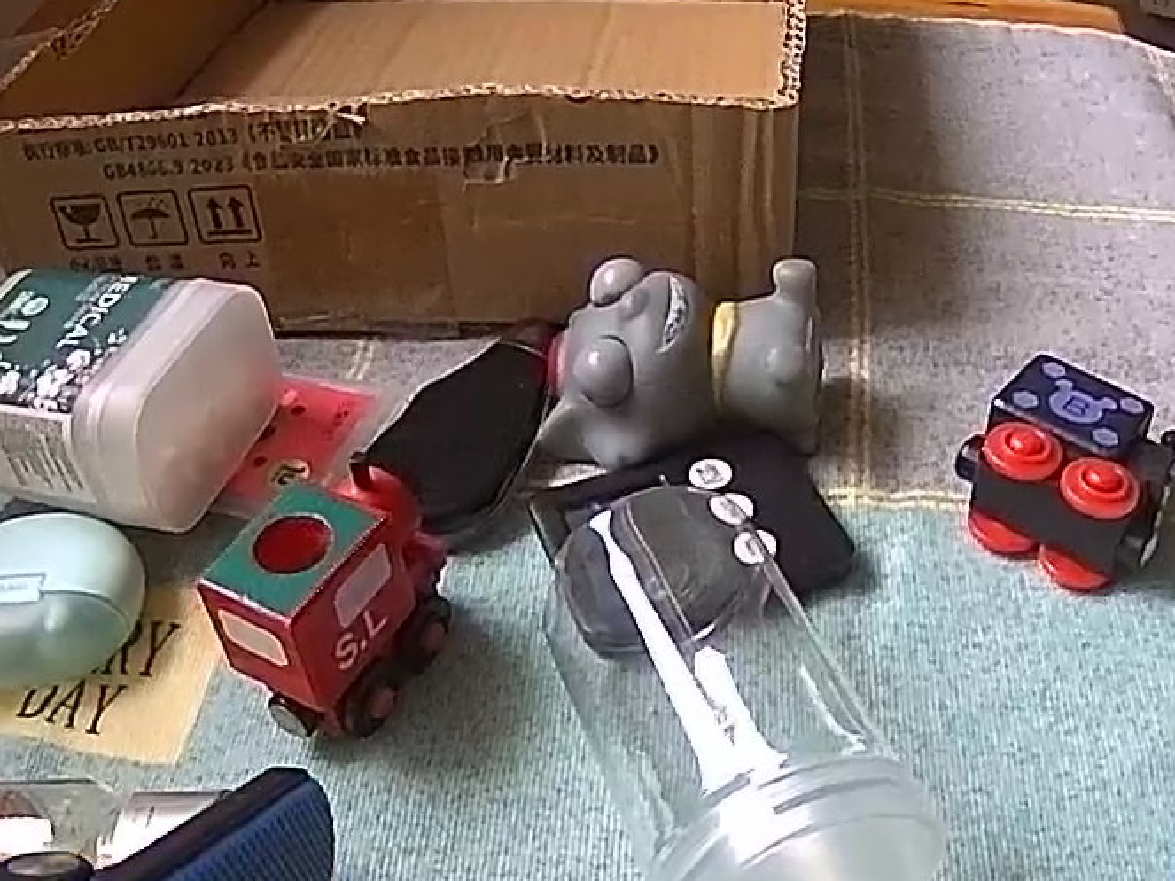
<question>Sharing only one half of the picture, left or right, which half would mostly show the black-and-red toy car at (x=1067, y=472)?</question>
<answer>right</answer>
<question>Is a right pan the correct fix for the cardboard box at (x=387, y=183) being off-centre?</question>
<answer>no</answer>
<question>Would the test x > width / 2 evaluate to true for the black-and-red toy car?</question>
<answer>yes</answer>
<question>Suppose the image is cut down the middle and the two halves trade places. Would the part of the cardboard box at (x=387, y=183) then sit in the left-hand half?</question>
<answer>no</answer>
